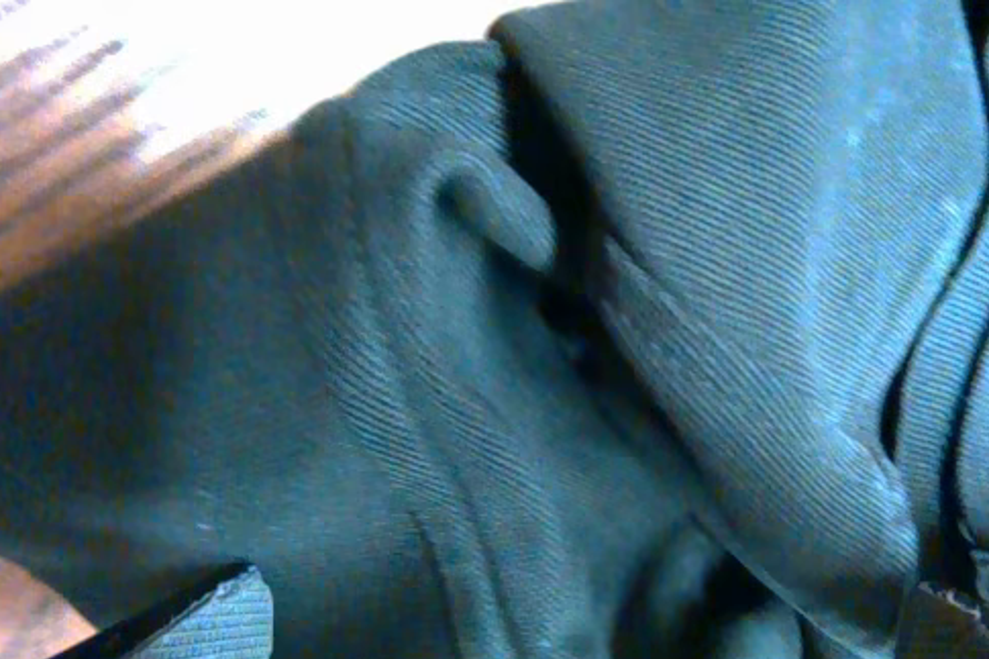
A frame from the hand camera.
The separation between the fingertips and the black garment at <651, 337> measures 0.041 meters.
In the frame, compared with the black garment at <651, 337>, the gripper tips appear lower.
